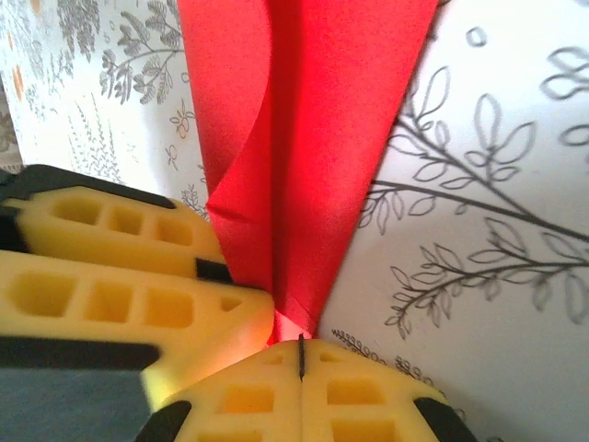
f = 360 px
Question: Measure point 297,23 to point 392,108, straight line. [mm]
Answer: 26 millimeters.

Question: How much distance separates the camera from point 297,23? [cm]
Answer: 7.0 centimeters.

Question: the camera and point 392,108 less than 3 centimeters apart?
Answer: No.

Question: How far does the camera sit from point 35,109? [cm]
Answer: 35.3 centimeters.

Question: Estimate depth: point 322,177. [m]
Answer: 0.078 meters.

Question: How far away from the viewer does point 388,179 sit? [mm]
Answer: 69 millimeters.

